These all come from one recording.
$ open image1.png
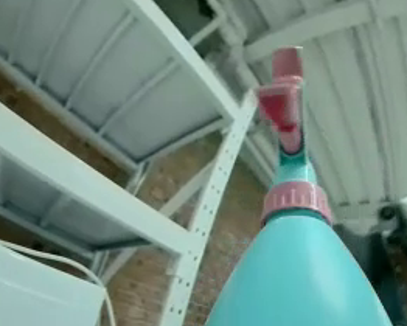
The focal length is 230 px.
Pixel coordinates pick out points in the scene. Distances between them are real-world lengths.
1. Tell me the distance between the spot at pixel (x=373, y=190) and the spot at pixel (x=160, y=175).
About 2.04m
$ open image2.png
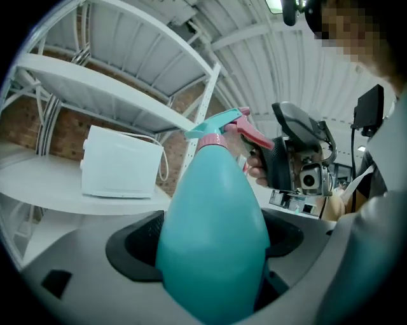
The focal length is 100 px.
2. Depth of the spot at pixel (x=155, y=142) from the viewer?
About 0.86m
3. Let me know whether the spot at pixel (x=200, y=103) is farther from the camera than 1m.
No
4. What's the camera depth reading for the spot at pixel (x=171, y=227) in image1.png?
About 0.48m
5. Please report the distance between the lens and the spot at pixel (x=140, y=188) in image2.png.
About 0.36m
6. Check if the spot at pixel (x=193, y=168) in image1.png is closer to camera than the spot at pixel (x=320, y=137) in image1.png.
Yes
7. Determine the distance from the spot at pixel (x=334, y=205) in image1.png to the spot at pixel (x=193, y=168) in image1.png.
About 1.81m
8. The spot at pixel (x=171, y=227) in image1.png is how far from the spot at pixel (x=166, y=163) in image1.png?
About 0.94m
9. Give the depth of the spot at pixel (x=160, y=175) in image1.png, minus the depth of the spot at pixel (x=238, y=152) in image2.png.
-1.33m
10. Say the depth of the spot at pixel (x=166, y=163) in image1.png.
About 1.41m
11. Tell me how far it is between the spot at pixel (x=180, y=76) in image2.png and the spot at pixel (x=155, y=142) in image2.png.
About 0.63m
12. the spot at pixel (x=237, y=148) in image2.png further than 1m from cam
Yes
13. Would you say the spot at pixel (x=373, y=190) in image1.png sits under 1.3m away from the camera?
No
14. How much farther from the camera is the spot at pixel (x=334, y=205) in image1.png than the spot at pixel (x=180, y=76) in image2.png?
1.81m
